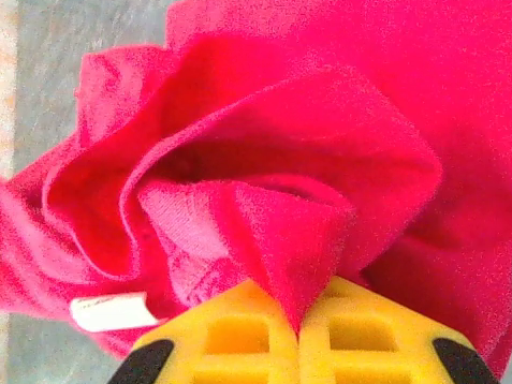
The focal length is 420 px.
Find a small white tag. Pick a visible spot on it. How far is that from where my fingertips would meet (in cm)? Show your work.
Where the fingertips would meet: pixel (302, 292), depth ≈ 9.3 cm
Small white tag: pixel (115, 313), depth ≈ 14.2 cm
Ahead = object depth - fingertip depth = 14.2 - 9.3 = 4.9 cm
Right of the fingertips ≈ -6.3 cm
Down from the fingertips ≈ 2.6 cm
Total distance = sqrt(ahead^2 + right^2 + down^2) = sqrt(4.9^2 + (-6.3)^2 + 2.6^2) = 8.4 cm
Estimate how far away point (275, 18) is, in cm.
23.8
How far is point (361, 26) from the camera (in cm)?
19.8
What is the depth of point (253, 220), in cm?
8.1
